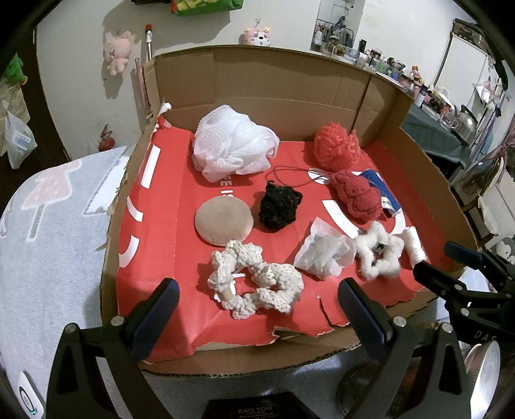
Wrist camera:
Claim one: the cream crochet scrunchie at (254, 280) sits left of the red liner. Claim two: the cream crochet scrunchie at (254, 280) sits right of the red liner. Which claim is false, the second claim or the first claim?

The first claim.

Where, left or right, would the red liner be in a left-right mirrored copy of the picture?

Right.

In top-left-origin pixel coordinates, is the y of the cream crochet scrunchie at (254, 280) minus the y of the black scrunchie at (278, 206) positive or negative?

Positive.

